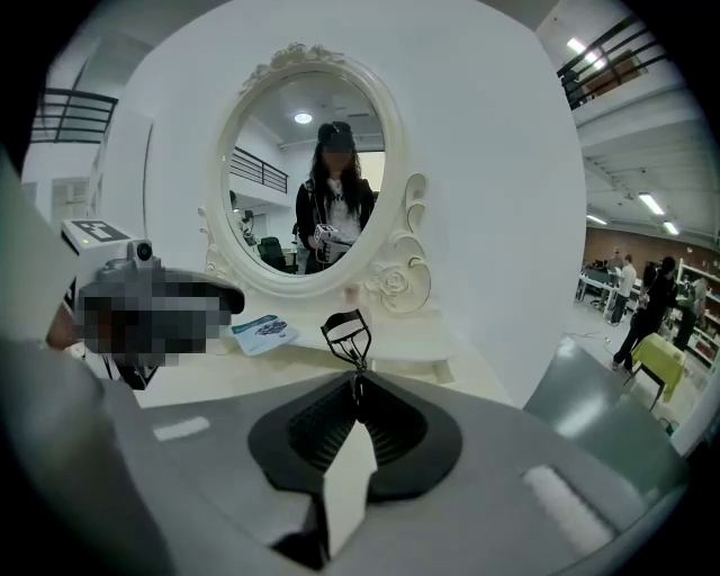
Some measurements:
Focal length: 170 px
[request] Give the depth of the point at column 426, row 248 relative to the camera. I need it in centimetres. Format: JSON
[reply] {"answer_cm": 34.6}
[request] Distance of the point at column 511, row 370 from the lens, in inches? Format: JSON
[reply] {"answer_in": 17.2}
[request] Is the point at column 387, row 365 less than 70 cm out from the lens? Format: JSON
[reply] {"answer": true}
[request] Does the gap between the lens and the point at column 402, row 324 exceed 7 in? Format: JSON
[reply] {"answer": true}
